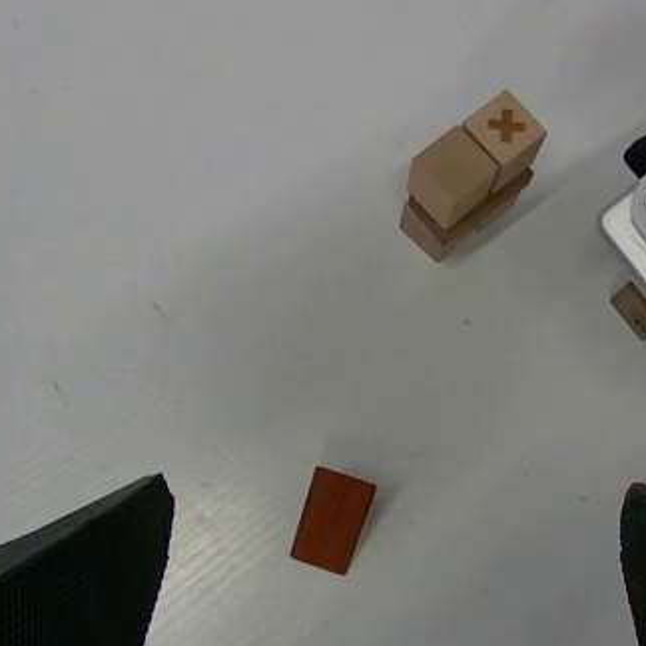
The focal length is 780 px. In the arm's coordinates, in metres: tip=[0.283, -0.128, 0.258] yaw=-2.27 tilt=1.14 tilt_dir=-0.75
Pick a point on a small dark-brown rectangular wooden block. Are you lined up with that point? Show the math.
Small dark-brown rectangular wooden block: at (337, 505)
Spot straight below the gripper: (362, 562)
Offset right in the image ≈ -0.012 m
Offset up in the image ≈ 0.025 m
Image right, in the arm's axes = (cos(yaw), sin(yaw)) = (cos(-2.27), sin(-2.27)) = (-0.644, -0.765)
Image up, in the arm's axes = (-sin(yaw), cos(yaw)) = (0.765, -0.644)
Move = offset right × image right + offset up × image up = -0.012 × (-0.644, -0.765) + 0.025 × (0.765, -0.644) = (0.027, -0.007) m
Target = tip + move = (0.283, -0.128) + (0.027, -0.007) = (0.310, -0.135) m
Distance to move = √(0.027² + (-0.007)²) = 0.028 m
Lined up (within 0.02 m)? 0.028 ≥ 0.02, so no
